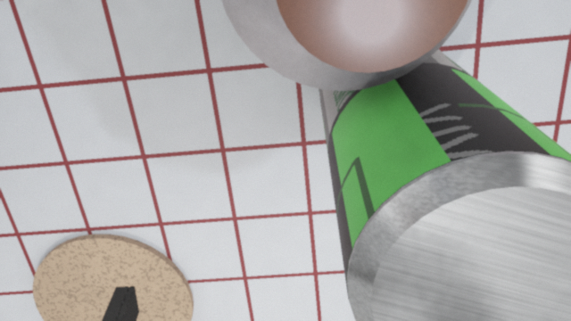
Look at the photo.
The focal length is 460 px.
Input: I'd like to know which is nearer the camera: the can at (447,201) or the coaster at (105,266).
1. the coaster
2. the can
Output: 2
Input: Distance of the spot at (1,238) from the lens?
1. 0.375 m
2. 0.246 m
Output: 2
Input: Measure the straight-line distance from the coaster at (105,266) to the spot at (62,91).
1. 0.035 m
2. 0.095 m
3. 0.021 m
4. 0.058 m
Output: 2
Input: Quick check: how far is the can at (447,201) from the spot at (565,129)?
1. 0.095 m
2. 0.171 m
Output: 2
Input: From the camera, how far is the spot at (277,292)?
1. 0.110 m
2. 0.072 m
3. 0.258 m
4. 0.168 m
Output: 3
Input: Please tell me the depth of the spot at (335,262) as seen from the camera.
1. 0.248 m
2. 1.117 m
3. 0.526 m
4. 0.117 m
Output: 1
